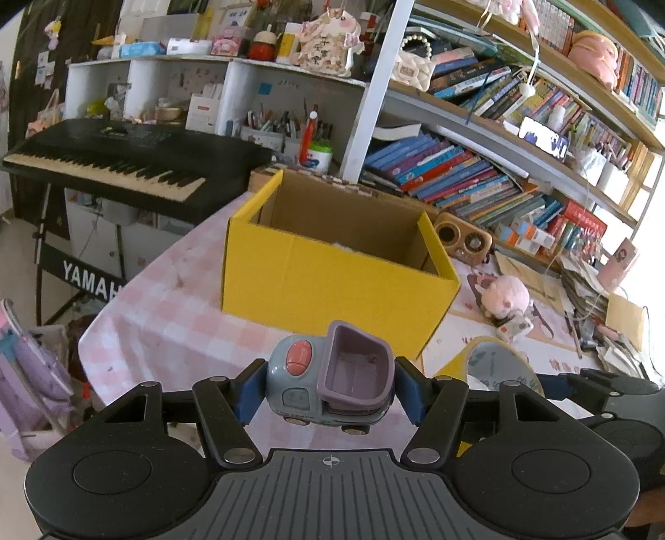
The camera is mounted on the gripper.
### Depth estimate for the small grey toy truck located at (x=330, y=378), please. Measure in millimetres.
Roughly 114 mm.

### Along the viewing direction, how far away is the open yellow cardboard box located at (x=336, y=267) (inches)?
Roughly 11.6 in.

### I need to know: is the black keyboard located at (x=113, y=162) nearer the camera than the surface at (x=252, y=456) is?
No.

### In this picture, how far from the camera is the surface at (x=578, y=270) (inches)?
Roughly 26.6 in.

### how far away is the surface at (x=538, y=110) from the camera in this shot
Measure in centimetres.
Roughly 65.0 cm.

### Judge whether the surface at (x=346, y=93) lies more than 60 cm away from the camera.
Yes.

